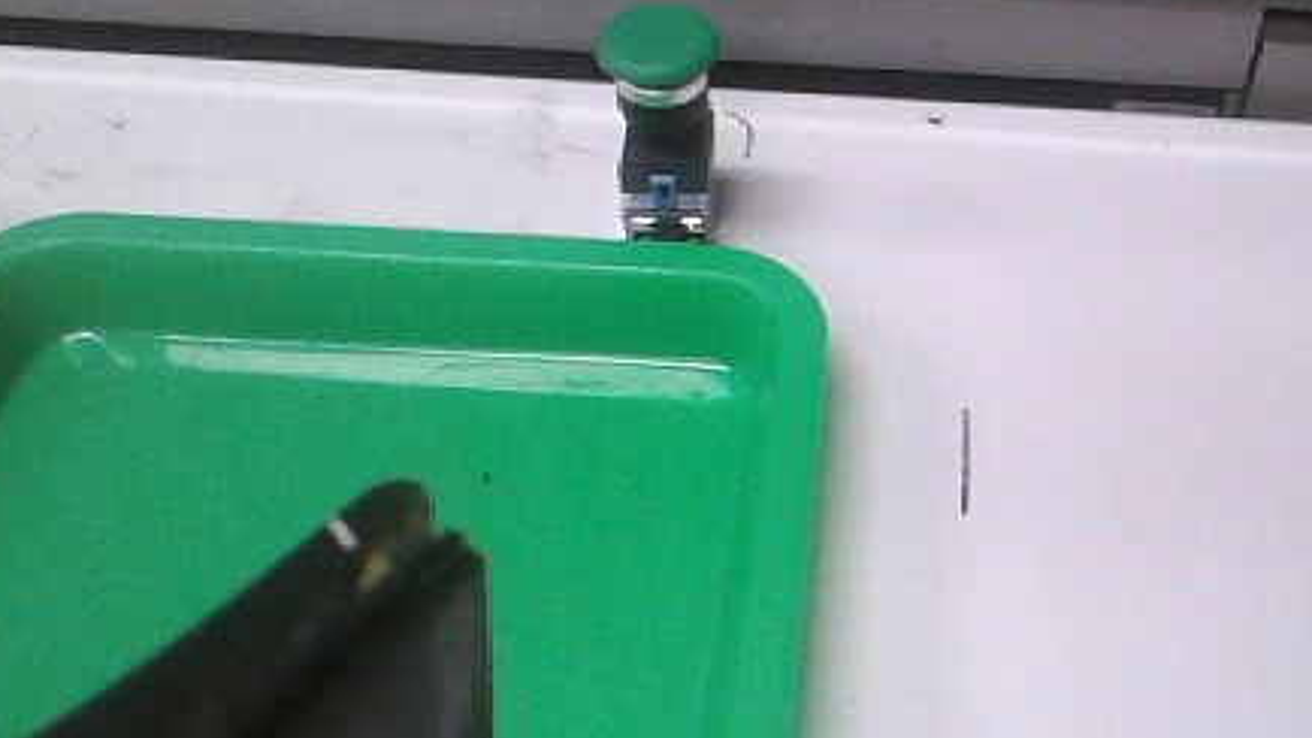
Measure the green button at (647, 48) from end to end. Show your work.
Real size ~ 3.7 cm
Endpoints: (597, 48), (717, 48)
Apparent size = 717 - 597 = 120 px
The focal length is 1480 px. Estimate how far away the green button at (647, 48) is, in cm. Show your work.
Distance = focal length * real size / apparent size = 1480 * 3.7 / 120 = 45.6 cm
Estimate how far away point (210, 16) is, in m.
0.567
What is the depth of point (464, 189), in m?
0.516
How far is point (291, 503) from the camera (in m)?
0.415
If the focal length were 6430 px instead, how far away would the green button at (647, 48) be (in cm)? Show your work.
Distance = focal length * real size / apparent size = 6430 * 3.7 / 120 = 198.3 cm
